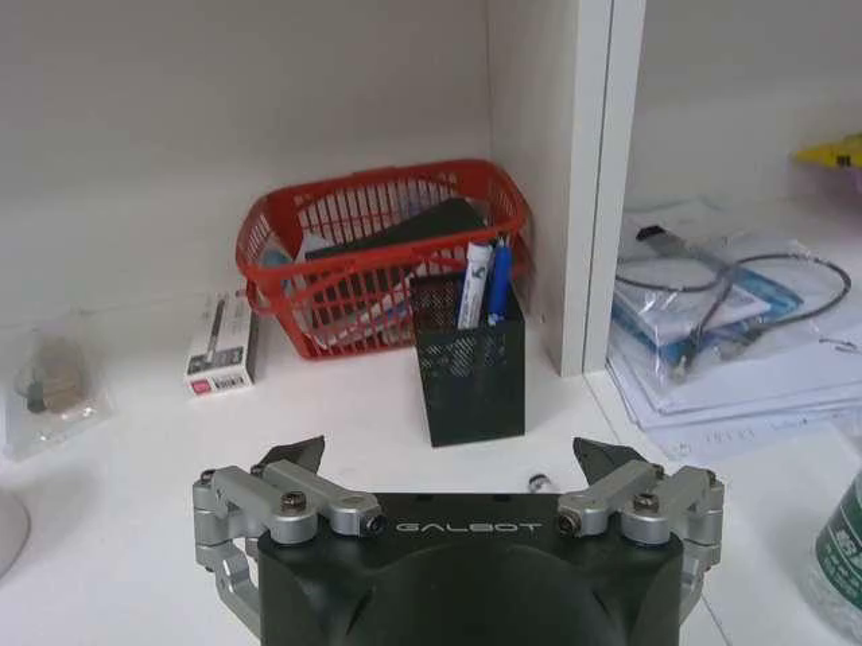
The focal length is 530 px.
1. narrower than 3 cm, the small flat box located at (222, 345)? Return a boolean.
false
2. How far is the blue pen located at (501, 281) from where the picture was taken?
36.7 cm
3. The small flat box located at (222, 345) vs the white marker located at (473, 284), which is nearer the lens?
the white marker
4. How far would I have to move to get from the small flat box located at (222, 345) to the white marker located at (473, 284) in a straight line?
25.9 cm
